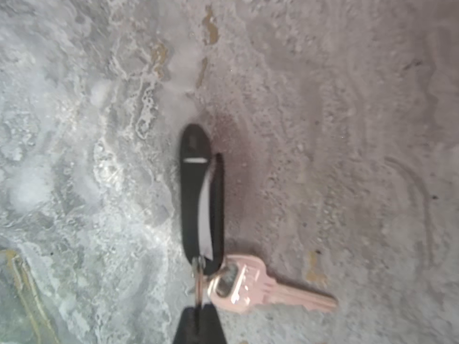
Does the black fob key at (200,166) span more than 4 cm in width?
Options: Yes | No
No
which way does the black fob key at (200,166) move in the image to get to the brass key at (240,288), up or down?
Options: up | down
down
